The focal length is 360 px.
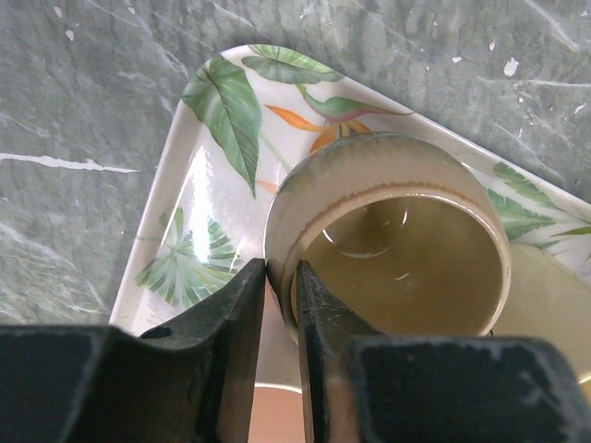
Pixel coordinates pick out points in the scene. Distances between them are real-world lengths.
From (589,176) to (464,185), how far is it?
0.451 feet

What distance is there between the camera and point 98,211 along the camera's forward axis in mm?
224

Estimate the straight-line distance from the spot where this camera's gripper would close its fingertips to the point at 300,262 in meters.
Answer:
0.02

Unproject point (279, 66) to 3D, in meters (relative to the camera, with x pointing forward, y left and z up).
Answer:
(0.181, 0.008, 0.079)

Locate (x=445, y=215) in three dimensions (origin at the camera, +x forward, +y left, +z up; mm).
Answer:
(172, -72, 4)

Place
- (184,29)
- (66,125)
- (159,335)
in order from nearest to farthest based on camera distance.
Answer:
1. (159,335)
2. (184,29)
3. (66,125)

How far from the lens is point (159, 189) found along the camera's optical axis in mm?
201

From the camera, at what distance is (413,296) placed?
0.18 metres

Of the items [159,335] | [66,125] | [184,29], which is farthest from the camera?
[66,125]

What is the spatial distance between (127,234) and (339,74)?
6.37 inches

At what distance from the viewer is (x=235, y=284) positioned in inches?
4.32

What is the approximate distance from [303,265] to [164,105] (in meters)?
0.13

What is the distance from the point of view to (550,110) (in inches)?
7.64

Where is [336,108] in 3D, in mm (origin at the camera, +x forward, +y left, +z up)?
(192, -22, 61)

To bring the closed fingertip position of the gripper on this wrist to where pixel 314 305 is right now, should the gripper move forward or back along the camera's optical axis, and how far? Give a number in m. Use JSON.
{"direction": "back", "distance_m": 0.057}

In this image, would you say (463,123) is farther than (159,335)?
Yes

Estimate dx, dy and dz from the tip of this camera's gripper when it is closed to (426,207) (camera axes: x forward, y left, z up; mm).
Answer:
(35, -66, 27)

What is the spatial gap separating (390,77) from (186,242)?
0.15 metres

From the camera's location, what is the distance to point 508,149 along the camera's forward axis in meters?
0.20

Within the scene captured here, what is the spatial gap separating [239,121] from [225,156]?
2.1cm

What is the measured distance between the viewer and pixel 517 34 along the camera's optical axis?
0.588 feet

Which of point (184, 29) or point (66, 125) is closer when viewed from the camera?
point (184, 29)

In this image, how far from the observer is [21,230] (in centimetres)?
23.1

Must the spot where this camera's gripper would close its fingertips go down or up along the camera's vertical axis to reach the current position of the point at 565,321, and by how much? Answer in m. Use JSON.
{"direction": "down", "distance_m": 0.027}

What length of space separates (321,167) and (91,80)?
14.0 cm

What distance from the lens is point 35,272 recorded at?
24.5 cm
